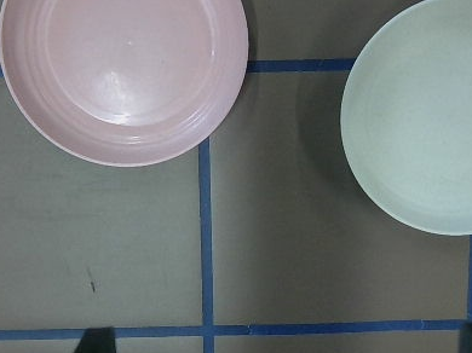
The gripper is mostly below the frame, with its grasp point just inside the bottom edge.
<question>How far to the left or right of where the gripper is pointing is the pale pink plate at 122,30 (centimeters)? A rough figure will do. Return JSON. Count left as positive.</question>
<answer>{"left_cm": 11}</answer>
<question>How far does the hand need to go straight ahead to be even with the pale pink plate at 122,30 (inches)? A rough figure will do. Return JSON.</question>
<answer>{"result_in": 13}</answer>
